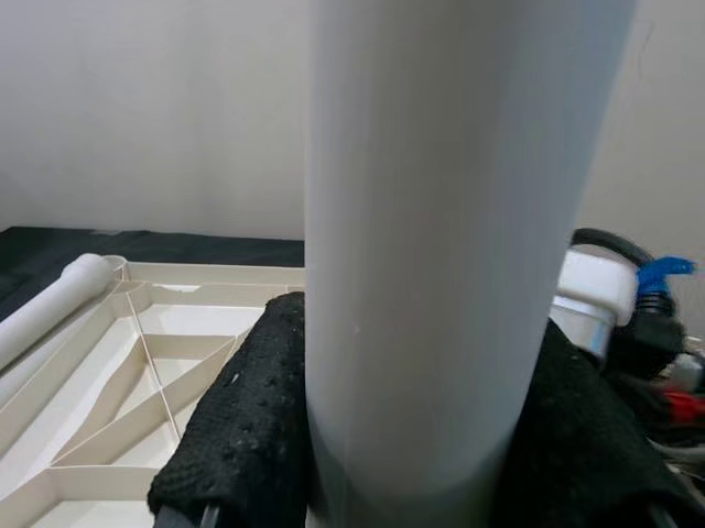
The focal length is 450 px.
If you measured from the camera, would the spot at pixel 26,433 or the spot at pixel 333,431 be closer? The spot at pixel 333,431
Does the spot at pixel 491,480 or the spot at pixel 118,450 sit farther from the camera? The spot at pixel 118,450
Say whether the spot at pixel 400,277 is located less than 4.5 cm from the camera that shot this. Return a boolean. False
